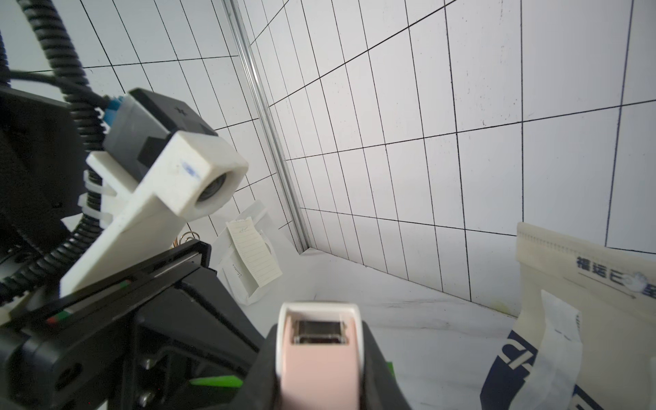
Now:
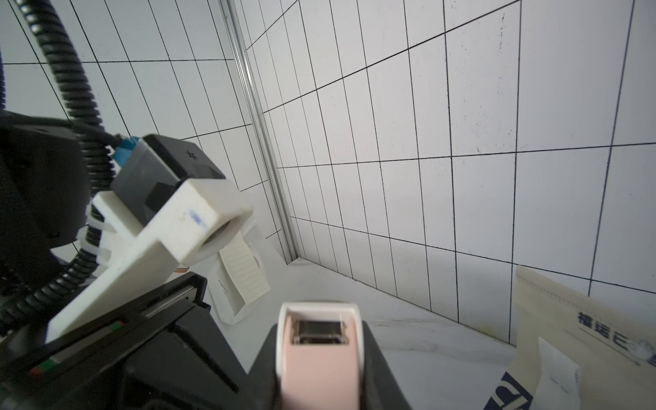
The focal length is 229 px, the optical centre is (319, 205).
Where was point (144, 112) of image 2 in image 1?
hidden
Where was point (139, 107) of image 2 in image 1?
hidden
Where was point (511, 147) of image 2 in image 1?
[517, 117]
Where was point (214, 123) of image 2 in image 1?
[222, 119]
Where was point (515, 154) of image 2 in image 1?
[521, 124]
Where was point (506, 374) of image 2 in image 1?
[512, 332]
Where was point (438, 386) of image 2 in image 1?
[450, 361]
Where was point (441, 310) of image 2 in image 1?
[453, 290]
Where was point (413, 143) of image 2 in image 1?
[418, 122]
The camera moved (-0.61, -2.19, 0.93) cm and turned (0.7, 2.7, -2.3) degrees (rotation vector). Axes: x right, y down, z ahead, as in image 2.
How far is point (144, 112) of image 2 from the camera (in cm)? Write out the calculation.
Match in image 1: hidden, so can't triangulate
Estimated depth ≈ 52.3 cm
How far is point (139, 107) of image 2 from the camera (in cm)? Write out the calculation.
Match in image 1: hidden, so can't triangulate
Estimated depth ≈ 51.6 cm
